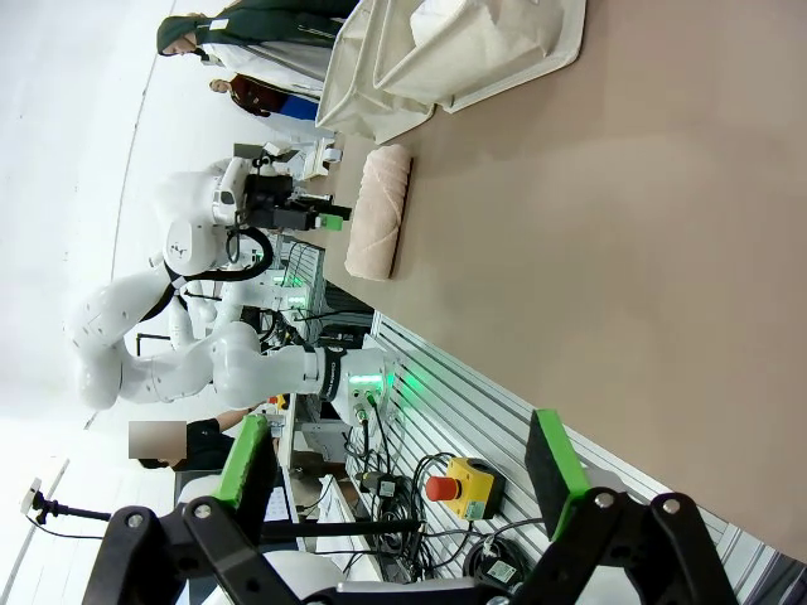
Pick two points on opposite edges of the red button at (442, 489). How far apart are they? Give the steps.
Actual span ≈ 4.9 cm
Edges: (425, 489), (459, 489)
Span in the image = 459 - 425 = 34 px
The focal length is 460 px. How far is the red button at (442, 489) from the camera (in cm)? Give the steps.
Distance = focal length · actual span / span in the image = 460 · 4.9 / 34 = 66.3 cm
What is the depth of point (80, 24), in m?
3.544
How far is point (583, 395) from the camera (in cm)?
33.6
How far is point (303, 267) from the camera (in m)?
2.320
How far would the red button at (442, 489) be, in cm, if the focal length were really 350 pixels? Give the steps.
Distance = focal length · actual span / span in the image = 350 · 4.9 / 34 = 50.4 cm
